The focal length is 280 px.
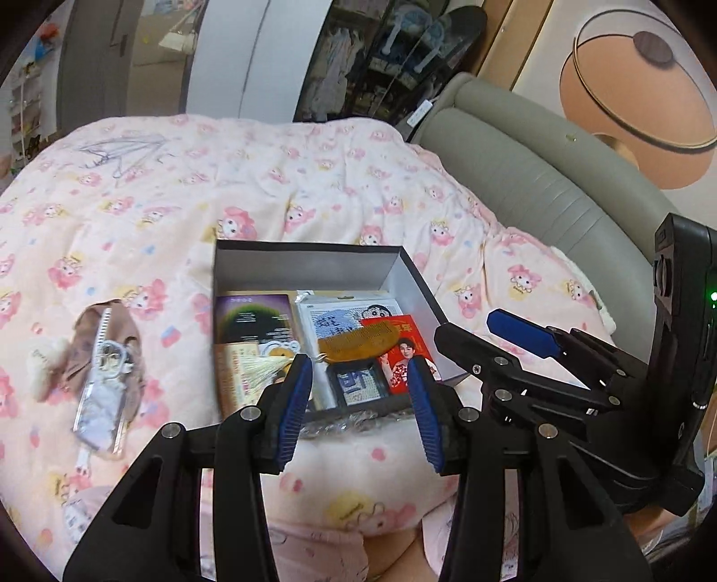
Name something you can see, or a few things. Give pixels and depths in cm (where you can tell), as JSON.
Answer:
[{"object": "brown cloth", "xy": [123, 334], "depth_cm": 27.6}, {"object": "pink cartoon-print duvet", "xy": [313, 178], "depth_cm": 73.0}, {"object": "grey open box", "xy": [309, 264], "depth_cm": 41.4}, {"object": "grey padded headboard", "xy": [537, 178], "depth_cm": 77.9}, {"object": "red card", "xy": [405, 353]}, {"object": "phone case", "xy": [101, 398]}]

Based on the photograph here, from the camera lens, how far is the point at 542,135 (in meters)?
0.752

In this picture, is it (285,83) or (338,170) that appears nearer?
(338,170)

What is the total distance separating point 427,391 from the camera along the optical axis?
0.090 metres

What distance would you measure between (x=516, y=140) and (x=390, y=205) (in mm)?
736

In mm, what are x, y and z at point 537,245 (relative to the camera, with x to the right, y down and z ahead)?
(466, -120, 589)

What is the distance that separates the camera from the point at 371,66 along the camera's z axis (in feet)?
4.818

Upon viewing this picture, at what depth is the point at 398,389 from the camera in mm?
347

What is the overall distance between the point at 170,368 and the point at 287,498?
197 mm

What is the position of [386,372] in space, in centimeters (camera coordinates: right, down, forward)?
(4.1, 10.9, 35.9)

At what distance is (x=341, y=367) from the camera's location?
338mm

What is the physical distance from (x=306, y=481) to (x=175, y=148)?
3.126 ft

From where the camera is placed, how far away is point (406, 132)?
136.4 cm

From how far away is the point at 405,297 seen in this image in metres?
0.456

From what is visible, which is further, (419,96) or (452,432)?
(419,96)

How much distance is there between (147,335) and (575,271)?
977mm

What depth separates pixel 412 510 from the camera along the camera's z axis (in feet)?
0.720

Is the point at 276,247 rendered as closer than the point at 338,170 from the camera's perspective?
Yes
